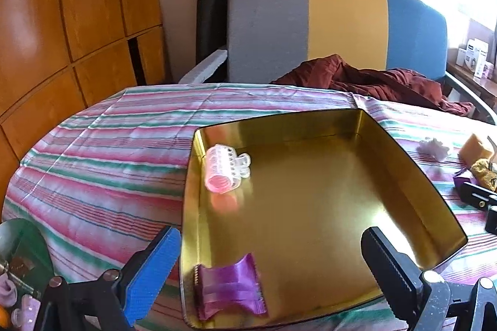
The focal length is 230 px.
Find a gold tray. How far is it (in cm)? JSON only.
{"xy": [401, 169], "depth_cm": 27.8}
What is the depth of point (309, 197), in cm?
28.4
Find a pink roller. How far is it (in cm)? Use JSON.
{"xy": [222, 167], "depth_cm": 28.5}
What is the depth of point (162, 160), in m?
0.353
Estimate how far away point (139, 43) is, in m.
0.922
